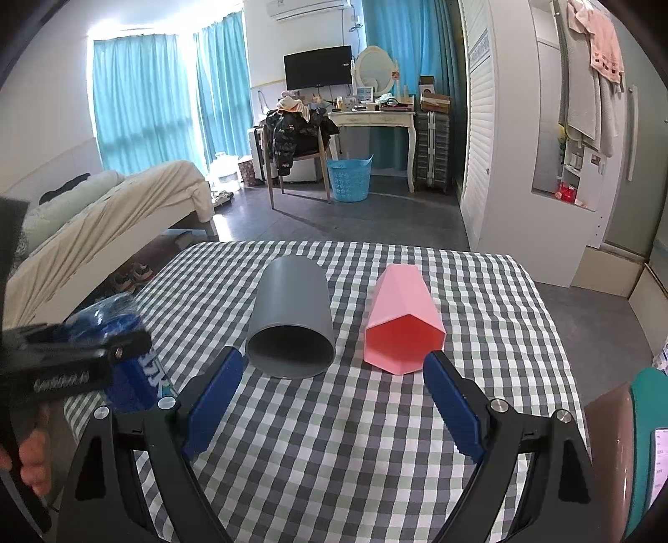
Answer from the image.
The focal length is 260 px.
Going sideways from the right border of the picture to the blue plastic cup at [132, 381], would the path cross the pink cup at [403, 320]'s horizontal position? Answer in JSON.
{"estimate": "yes"}
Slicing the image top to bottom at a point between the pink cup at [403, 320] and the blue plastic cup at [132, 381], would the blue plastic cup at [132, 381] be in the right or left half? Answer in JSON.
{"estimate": "left"}
